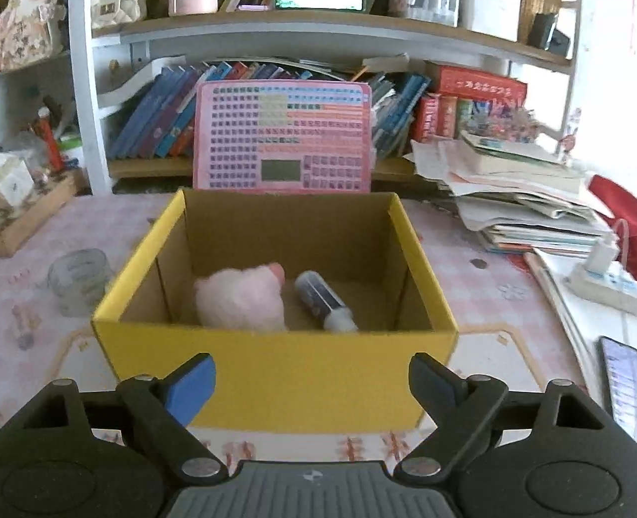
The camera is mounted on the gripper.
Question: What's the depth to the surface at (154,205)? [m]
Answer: 0.621 metres or so.

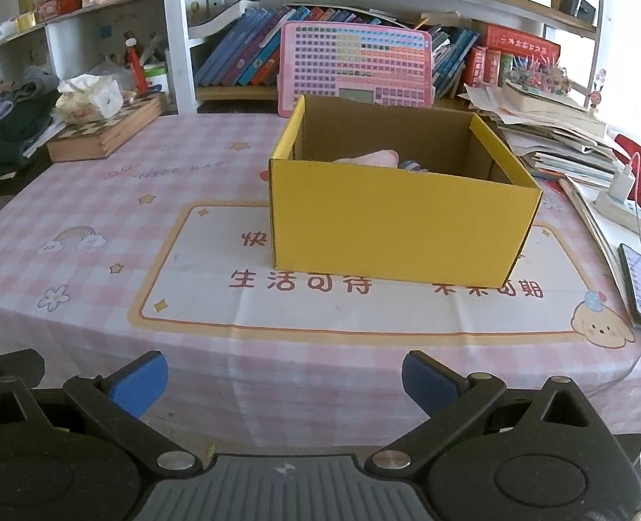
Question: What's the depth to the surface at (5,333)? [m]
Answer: 0.307 metres or so.

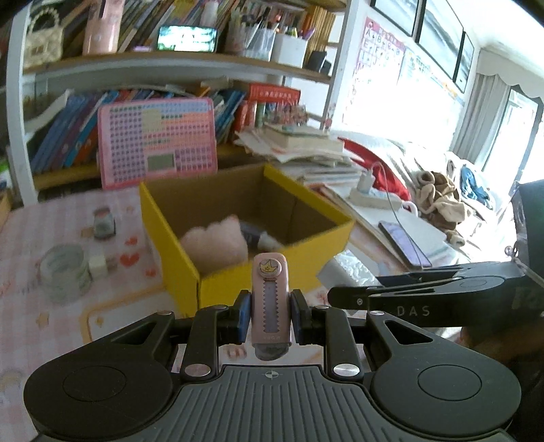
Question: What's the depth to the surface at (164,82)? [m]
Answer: 0.651 metres or so.

